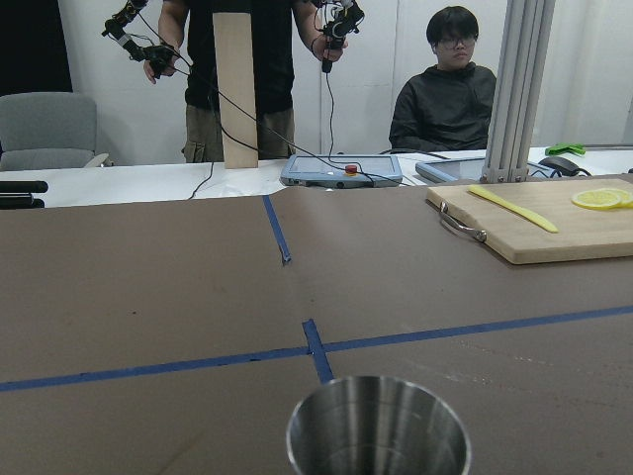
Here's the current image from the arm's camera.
What depth does the camera see the spot at (346, 232) at?

roughly 57.0 centimetres

From where the camera sits, does the spot at (461, 345) lie nearer than the spot at (130, 215)?

yes

Does the spot at (285, 316) appear closer to the camera than the spot at (194, 409) in this picture?

no

Is distance camera to the spot at (239, 438) smaller than 20 centimetres?

no

